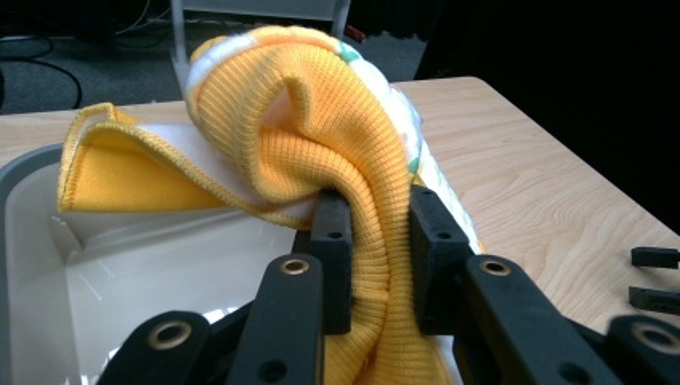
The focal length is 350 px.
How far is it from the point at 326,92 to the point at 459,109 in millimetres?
523

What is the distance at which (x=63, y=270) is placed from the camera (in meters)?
0.240

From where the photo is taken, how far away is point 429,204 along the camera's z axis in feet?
0.294

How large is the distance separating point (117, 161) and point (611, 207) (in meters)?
0.582

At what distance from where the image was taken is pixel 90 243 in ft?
0.842

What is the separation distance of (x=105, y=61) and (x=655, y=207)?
1928 millimetres

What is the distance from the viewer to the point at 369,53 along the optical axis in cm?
212.7

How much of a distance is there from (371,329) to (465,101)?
56.6 centimetres

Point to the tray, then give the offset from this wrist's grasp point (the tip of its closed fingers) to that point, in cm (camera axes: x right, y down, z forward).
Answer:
[161, 273], offset (-14.6, 5.5, 15.1)

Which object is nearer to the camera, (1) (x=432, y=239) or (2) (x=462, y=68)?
(1) (x=432, y=239)

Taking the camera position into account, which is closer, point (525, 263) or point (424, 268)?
point (424, 268)

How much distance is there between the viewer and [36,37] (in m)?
1.414

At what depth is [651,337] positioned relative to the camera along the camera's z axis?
54mm

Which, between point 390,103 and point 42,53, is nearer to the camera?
point 390,103

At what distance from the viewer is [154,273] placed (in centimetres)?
26.2

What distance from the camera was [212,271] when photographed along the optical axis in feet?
0.900

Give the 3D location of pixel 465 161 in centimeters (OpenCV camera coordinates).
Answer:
(17.1, -4.1, 46.5)

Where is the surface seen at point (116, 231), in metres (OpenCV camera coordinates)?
(-0.172, 0.031, 0.267)
